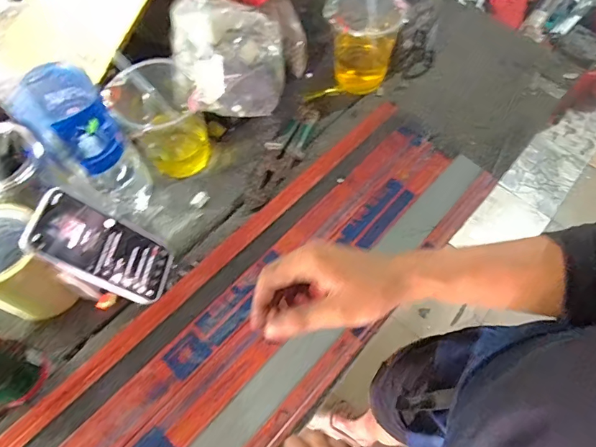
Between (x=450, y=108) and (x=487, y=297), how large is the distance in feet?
1.395

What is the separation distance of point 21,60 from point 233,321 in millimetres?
537

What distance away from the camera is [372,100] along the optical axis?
71.6 centimetres

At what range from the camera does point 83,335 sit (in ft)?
1.794

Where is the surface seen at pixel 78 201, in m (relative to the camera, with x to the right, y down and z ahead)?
(-0.246, -0.024, 0.499)

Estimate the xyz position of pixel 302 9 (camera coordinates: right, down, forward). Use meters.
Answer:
(0.009, -0.372, 0.743)

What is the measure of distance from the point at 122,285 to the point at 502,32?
77.6 cm

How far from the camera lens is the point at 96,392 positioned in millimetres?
501

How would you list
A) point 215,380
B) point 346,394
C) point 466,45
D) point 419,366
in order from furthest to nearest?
point 346,394 > point 466,45 > point 419,366 > point 215,380

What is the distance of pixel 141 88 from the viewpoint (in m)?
0.536

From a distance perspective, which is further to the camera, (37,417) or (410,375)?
(410,375)

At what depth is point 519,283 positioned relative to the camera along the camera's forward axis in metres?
0.389

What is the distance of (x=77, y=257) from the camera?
48.4 cm

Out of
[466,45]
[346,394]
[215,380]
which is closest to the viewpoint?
[215,380]

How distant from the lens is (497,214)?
1.788 meters

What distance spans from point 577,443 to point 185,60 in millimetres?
570

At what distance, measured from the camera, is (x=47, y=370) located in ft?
1.640

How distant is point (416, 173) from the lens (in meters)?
0.623

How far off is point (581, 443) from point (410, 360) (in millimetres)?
496

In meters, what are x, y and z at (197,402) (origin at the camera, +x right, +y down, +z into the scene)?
(-0.112, 0.200, 0.488)

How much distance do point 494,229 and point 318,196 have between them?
1383 mm

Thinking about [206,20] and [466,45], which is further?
[466,45]

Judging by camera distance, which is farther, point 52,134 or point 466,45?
point 466,45
